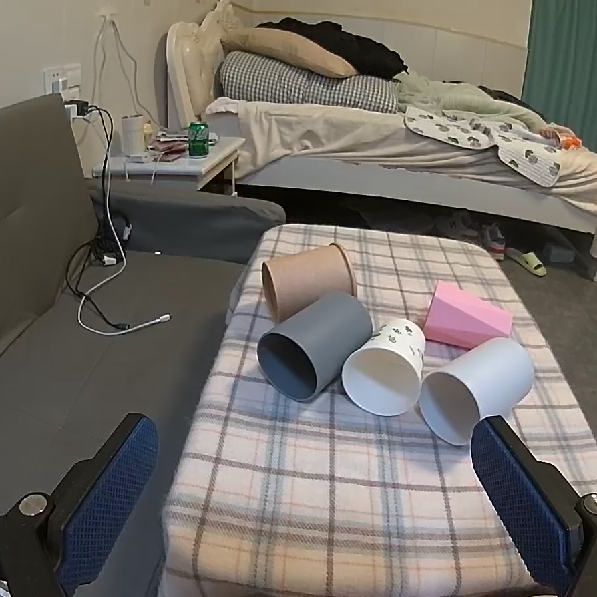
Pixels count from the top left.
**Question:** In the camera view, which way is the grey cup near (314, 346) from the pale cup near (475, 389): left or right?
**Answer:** left

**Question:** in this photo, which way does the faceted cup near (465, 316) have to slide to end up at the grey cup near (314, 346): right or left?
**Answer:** left

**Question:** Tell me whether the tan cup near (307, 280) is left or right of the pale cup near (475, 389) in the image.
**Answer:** left

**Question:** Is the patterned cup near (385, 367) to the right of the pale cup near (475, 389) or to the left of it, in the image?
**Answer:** left

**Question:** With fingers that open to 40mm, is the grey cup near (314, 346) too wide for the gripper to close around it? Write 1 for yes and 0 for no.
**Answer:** 1

